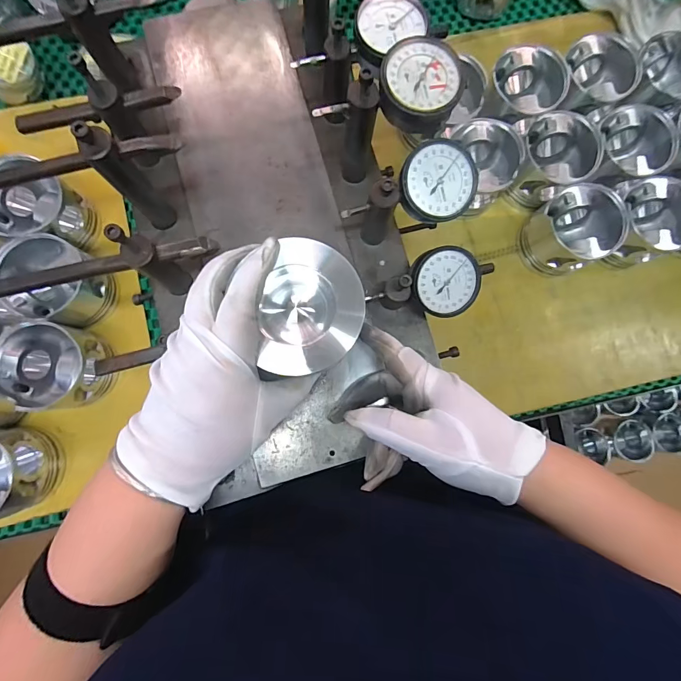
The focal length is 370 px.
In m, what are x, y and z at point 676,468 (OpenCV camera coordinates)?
(0.792, 0.302, 0.880)

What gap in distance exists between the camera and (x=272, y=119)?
333mm

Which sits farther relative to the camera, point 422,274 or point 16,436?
point 16,436

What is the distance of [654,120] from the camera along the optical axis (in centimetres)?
45.0

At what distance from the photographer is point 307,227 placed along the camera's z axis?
31.8cm

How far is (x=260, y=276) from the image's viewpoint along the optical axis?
22.1 centimetres

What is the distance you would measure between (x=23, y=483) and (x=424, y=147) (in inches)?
18.82

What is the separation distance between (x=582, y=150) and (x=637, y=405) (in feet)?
2.409

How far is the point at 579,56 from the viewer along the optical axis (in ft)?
1.481

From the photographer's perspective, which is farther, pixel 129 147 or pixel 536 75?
pixel 536 75

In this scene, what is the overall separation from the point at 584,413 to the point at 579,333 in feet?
1.667

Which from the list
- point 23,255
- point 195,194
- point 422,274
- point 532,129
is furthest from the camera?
point 532,129

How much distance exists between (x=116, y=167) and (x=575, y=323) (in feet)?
1.706

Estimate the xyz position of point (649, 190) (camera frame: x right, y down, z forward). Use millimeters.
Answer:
(357, -173, 431)

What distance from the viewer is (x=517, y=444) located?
22.6 cm

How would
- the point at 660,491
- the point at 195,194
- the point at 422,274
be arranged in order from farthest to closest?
the point at 660,491 > the point at 195,194 > the point at 422,274

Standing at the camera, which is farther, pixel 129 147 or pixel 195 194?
pixel 195 194

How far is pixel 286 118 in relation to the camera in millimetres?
333

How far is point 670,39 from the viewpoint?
0.445 metres

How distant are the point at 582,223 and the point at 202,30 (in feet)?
1.515

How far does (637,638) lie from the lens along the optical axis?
0.205 metres

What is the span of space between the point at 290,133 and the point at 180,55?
12.4cm

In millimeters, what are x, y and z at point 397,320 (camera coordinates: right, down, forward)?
(50, -17, 323)
